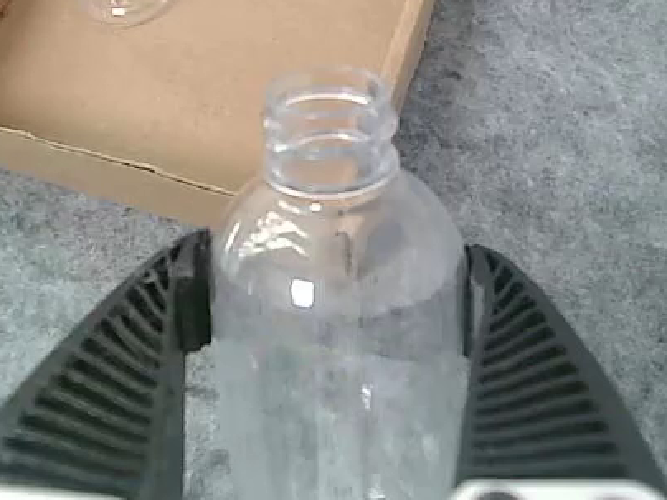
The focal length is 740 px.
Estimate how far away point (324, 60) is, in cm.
27.4
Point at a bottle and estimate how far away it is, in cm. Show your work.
Position in the image: (337, 254)
Edge pixels: (211, 308), (461, 301)
Span in the image = √((461 − 211)² + (308 − 301)²) = 250 px
Real span ≈ 4.2 cm
Distance = focal length × real span ÷ span in the image = 740 × 4.2 ÷ 250 = 12.4 cm
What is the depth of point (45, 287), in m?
0.242
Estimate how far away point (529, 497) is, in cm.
7.6
